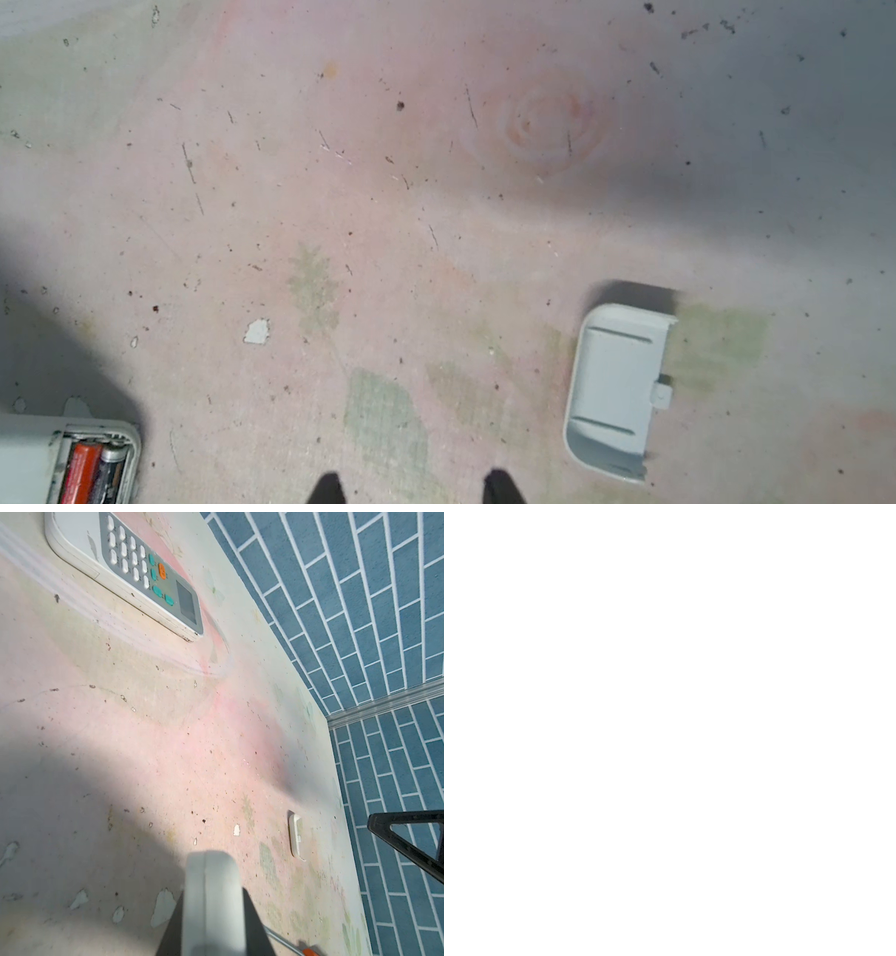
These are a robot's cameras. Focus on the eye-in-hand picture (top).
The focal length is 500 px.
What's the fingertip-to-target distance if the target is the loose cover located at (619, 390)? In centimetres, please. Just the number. 11.7
